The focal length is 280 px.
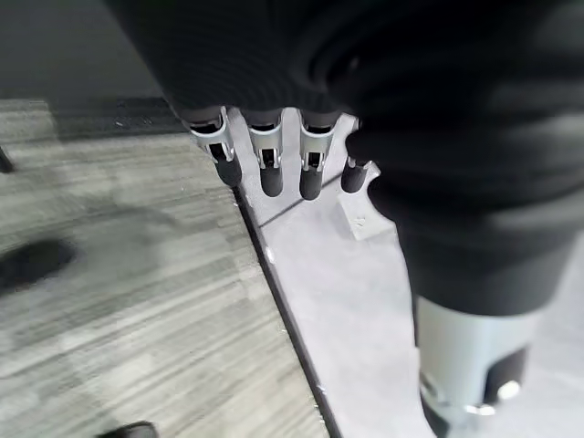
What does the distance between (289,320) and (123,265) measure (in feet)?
1.391

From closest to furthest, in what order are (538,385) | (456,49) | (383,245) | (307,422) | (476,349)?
(456,49), (476,349), (538,385), (383,245), (307,422)

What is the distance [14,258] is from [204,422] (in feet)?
1.540

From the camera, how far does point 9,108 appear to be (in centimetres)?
50.7

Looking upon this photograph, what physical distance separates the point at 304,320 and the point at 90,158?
1.988 ft

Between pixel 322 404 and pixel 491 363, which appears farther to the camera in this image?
pixel 322 404

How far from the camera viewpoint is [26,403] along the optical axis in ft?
1.457

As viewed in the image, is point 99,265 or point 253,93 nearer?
point 253,93

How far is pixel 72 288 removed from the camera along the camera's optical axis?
0.512 meters

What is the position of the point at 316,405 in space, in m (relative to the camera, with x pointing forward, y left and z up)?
(0.794, -0.049, -0.468)

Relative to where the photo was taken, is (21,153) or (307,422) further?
(307,422)

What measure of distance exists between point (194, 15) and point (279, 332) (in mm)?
759

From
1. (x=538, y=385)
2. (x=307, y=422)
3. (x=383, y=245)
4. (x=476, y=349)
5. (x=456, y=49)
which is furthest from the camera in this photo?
(x=307, y=422)

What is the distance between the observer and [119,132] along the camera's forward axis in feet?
2.020

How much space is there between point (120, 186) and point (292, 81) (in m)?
0.648

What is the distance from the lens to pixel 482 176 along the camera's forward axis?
0.050m

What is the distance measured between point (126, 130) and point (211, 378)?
576 millimetres

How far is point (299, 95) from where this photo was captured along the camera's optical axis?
0.078 meters

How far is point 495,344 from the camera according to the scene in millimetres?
64

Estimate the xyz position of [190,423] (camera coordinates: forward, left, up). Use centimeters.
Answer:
(58.8, 22.2, -38.4)

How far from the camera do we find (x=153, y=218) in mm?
622

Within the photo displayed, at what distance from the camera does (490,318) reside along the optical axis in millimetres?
61

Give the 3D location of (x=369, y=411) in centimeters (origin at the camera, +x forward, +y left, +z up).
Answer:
(65.8, -16.2, -40.0)
